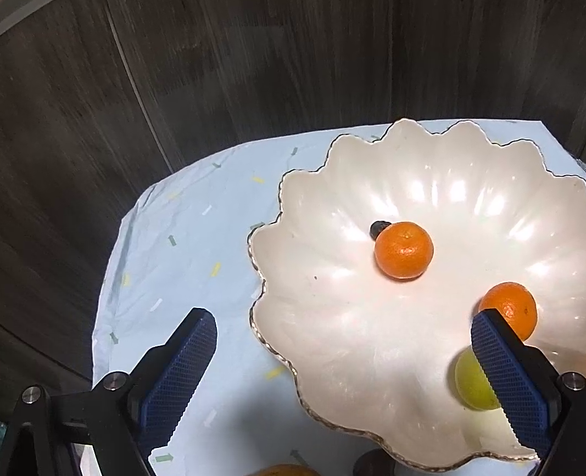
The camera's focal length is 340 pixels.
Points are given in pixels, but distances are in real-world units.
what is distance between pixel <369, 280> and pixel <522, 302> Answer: 121 millimeters
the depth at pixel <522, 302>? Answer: 187 millimeters
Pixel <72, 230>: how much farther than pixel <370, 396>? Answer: 197 millimeters
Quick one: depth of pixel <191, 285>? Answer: 293 millimeters
